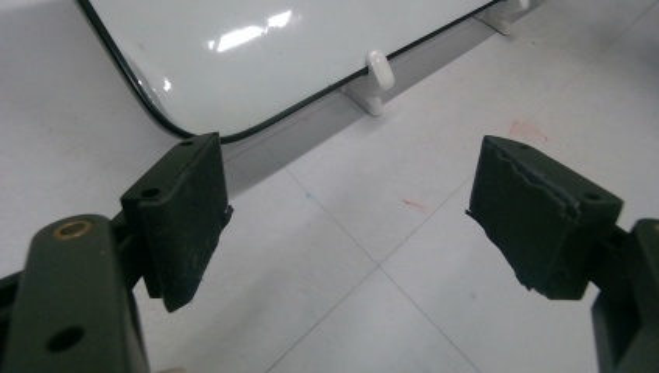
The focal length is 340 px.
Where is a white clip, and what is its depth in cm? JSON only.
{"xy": [364, 89], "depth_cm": 20.3}
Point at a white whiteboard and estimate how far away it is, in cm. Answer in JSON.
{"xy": [229, 59], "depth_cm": 14.7}
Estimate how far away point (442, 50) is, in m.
0.266
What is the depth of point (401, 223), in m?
0.176
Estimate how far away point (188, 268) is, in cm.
8.0
